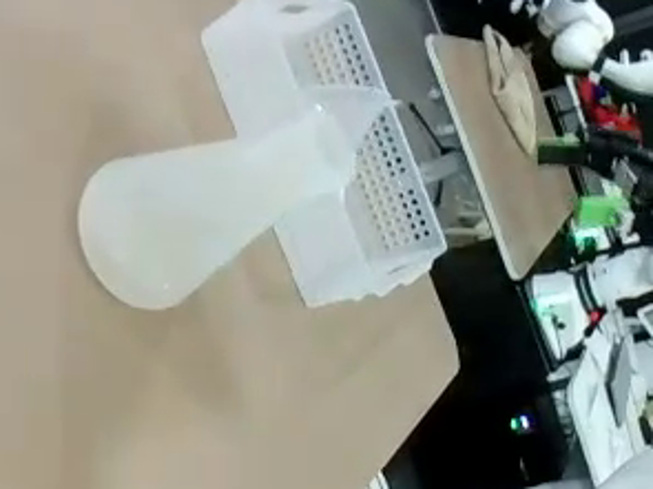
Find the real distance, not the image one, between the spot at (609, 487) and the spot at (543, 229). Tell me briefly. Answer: About 141.7 centimetres, straight-line.
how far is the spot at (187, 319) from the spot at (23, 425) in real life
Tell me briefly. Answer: approx 17.2 centimetres
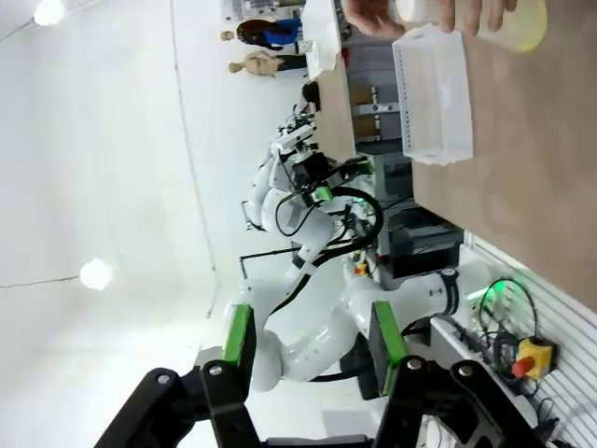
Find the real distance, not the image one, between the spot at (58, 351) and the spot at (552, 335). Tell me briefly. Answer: About 511.4 centimetres, straight-line.
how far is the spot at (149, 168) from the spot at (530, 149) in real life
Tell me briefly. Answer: approx 445.8 centimetres
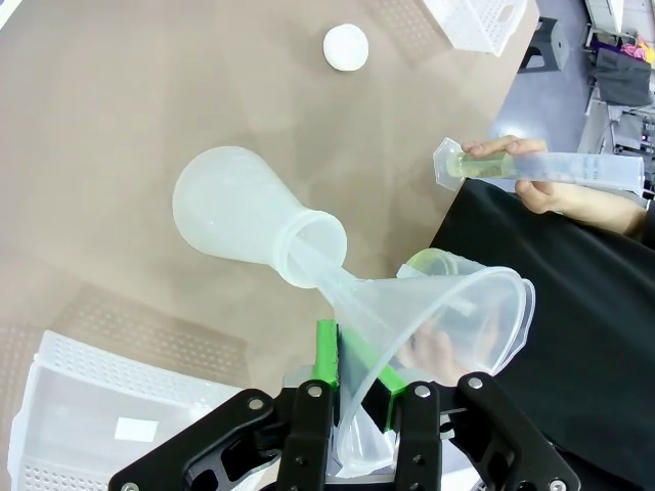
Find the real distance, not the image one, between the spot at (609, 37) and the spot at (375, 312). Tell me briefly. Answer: About 411.9 centimetres, straight-line.
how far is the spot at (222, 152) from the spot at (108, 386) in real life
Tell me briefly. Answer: approx 23.0 centimetres
